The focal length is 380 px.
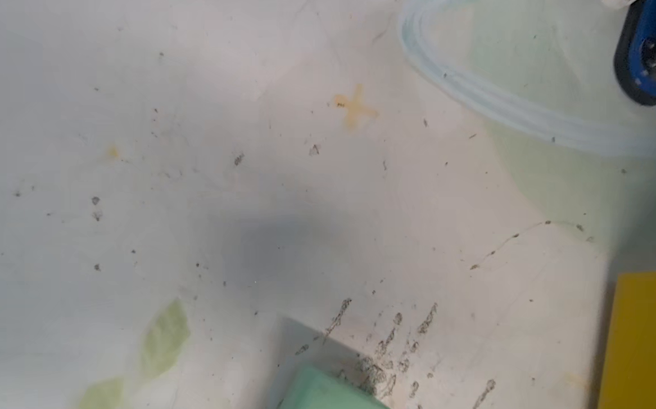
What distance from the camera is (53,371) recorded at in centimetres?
14.7

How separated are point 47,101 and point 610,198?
29.0 cm

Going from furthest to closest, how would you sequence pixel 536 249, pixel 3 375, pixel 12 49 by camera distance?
pixel 536 249 > pixel 12 49 > pixel 3 375

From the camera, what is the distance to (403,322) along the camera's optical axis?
7.06 inches

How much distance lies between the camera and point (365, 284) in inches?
7.04

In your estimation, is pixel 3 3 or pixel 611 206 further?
pixel 611 206

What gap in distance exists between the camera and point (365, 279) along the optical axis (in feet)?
0.588

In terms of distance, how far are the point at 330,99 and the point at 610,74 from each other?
0.180 m

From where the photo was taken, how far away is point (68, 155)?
16.2 centimetres

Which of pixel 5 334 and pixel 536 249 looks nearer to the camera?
pixel 5 334

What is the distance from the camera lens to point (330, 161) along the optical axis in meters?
0.186

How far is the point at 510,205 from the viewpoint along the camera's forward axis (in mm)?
202

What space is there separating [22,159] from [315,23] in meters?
0.142

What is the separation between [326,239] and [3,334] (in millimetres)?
132

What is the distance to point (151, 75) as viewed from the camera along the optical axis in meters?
0.175

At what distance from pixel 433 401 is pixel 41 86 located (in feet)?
0.715

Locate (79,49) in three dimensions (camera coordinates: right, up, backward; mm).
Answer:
(-108, 63, -171)

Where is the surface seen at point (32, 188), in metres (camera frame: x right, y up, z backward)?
(-0.120, 0.006, -0.157)

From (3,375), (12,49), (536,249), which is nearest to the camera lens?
(3,375)

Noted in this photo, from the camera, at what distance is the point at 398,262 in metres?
0.184

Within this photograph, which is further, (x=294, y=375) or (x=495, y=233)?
(x=495, y=233)

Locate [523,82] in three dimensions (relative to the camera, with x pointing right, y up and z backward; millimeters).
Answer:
(113, 65, -218)

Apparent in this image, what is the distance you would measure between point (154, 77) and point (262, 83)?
48 mm
